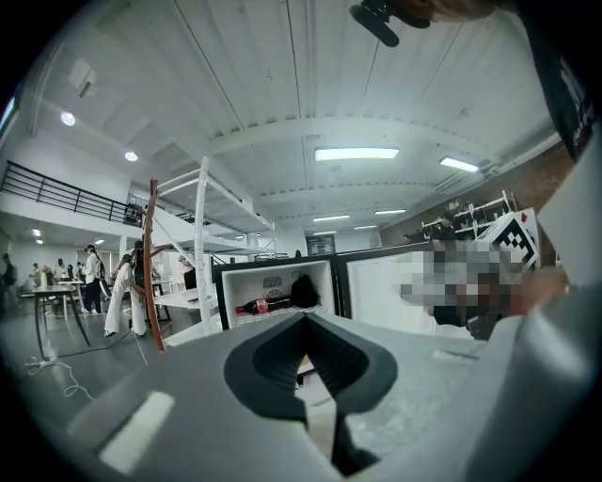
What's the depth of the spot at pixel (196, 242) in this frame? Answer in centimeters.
Maybe 73.0 centimeters.
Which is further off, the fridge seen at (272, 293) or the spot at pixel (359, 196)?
The spot at pixel (359, 196) lies farther out.
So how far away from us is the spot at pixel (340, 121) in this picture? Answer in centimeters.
143.1 centimeters, roughly.
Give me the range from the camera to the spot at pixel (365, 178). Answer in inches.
117.6 inches.
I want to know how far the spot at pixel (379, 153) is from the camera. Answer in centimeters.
Approximately 161.5 centimeters.
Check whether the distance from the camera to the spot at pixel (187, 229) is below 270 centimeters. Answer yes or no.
No
